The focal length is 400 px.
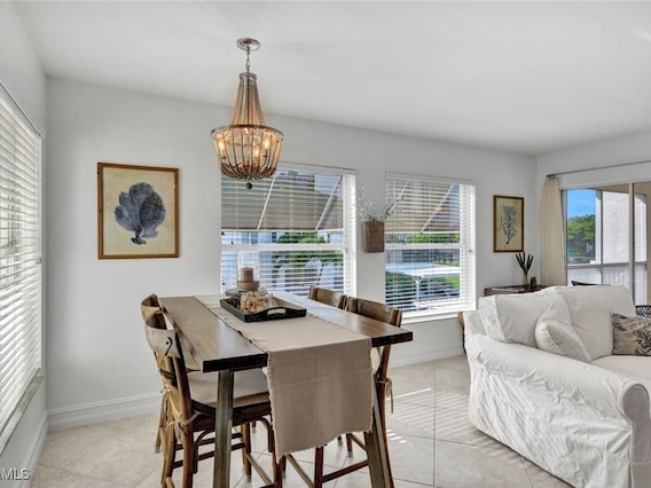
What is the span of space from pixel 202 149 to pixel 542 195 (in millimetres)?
4283

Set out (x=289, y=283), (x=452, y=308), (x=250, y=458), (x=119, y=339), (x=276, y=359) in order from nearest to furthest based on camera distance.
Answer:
(x=276, y=359) → (x=250, y=458) → (x=119, y=339) → (x=289, y=283) → (x=452, y=308)

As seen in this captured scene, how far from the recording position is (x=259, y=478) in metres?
2.23

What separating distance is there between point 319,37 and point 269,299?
4.82 feet

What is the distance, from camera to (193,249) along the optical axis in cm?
322

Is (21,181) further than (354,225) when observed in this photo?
No

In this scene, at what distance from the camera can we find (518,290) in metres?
4.78

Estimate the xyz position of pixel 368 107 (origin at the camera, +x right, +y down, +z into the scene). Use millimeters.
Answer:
(361, -1156, 3414)

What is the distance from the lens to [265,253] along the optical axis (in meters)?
3.66

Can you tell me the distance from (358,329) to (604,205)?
4.41 m

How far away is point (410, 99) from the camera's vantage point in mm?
3231

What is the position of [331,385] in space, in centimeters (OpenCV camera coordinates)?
(2, 54, 153)

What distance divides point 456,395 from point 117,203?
314 cm

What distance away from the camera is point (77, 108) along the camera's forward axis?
9.28 feet

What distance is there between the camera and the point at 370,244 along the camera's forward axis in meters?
3.97

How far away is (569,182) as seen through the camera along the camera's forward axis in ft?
16.5

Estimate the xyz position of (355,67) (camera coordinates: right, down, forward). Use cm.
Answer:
(20, -115, 263)

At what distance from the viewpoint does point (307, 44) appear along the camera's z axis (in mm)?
2309

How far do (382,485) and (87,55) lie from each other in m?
2.85

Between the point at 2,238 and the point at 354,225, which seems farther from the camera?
the point at 354,225

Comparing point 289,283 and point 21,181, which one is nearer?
point 21,181

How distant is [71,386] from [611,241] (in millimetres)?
5542

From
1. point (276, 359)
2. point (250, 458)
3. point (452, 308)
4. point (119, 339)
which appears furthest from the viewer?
point (452, 308)
